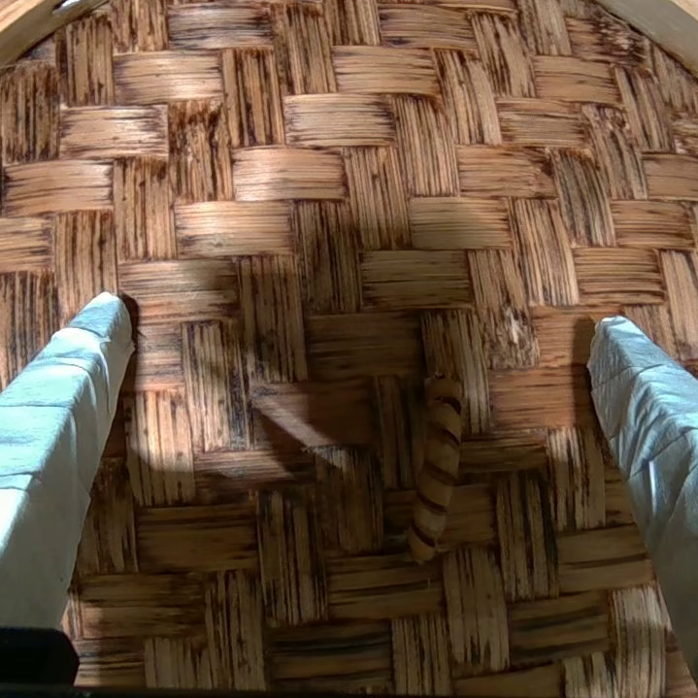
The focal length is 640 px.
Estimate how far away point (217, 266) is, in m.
0.135
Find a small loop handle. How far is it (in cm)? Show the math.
Pixel: (437, 465)
Endpoints: (426, 560), (449, 378)
Size in pixels = √((449 - 426)² + (560 - 378)²) = 183 px
Actual size ≈ 3.9 cm
Distance from the camera = focal length × actual size / size in pixels = 640 × 3.9 / 183 = 13.6 cm
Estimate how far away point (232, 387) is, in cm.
13.2
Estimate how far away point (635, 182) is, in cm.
15.3
